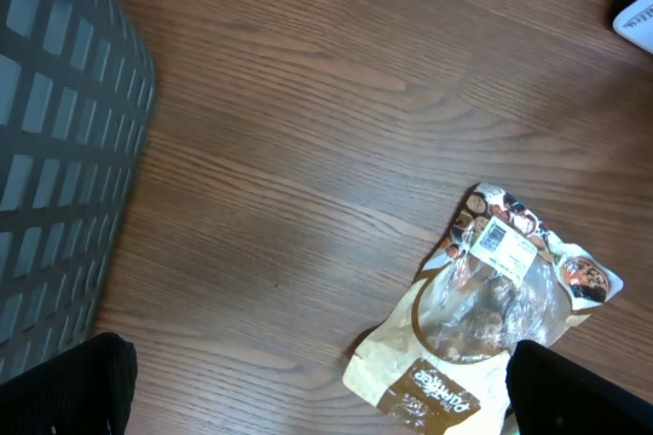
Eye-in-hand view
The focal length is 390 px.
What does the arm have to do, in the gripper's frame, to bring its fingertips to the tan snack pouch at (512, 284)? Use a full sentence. Shift 0.171 m to the right, 0.131 m down and 0.213 m forward.
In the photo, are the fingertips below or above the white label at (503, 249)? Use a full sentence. The fingertips appear below the white label at (503, 249) in the photo.
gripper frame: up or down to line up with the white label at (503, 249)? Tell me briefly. Move the gripper down.
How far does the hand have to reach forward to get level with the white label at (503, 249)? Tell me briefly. Estimated 0.230 m.
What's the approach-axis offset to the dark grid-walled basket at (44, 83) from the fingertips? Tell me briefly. It's 0.118 m.
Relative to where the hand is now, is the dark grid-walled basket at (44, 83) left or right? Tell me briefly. Pretty sure it's left.
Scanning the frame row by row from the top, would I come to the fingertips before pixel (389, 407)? Yes.
